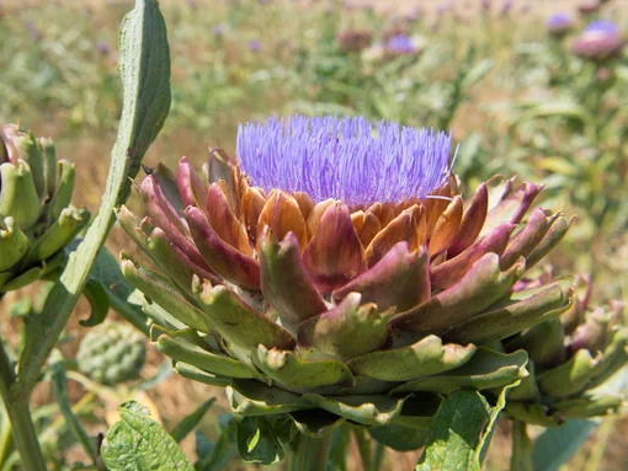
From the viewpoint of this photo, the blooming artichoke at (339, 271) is 288 mm away.
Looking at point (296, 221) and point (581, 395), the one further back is point (581, 395).
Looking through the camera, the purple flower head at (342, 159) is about 310 mm away.
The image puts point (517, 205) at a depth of 314 mm.
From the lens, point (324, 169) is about 310 mm away.
